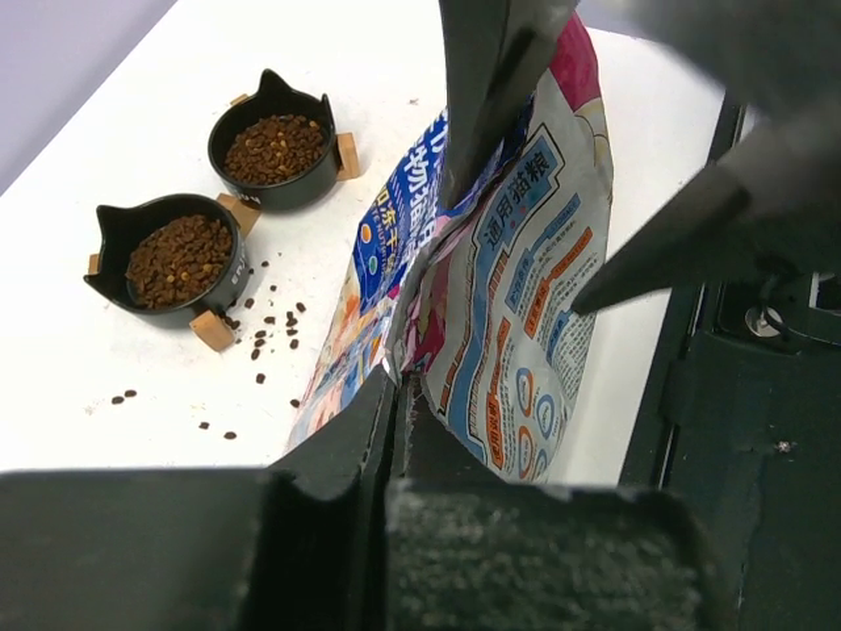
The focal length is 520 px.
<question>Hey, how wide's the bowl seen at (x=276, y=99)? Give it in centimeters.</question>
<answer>About 13.4 centimetres</answer>
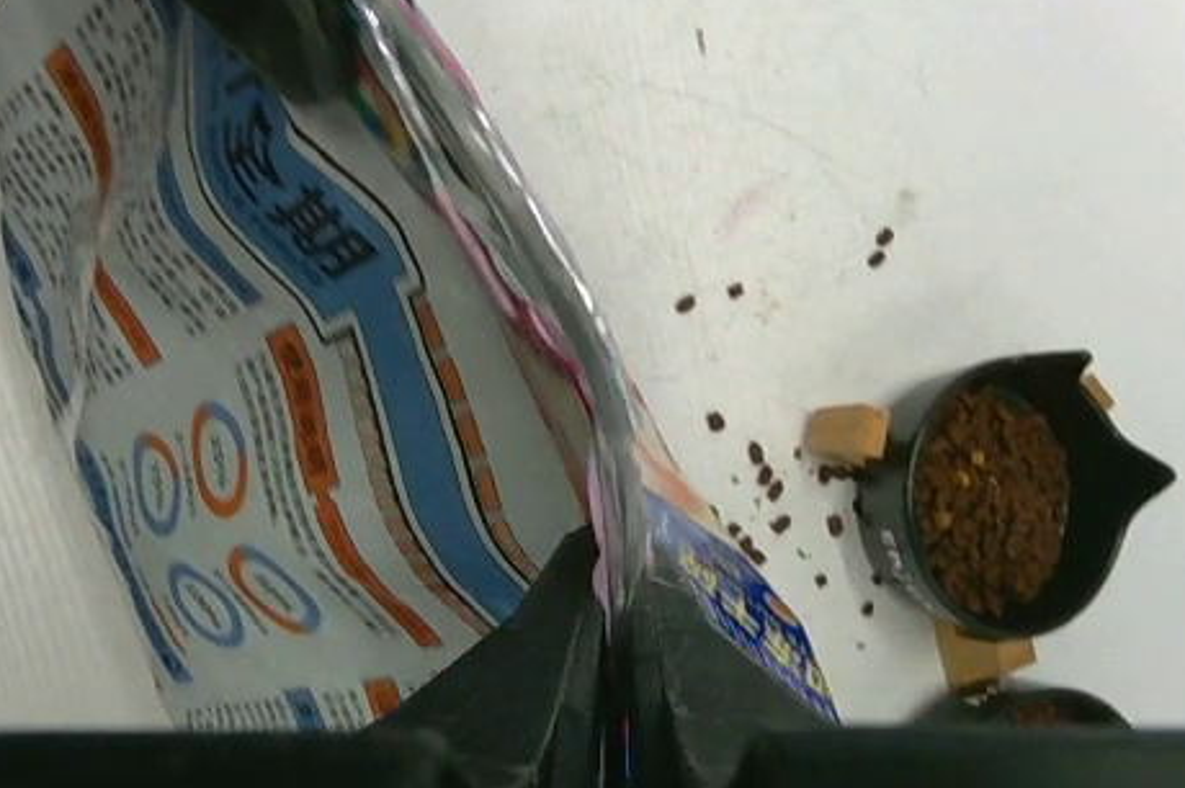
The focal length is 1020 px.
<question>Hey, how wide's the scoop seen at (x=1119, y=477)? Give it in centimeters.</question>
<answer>About 12.6 centimetres</answer>
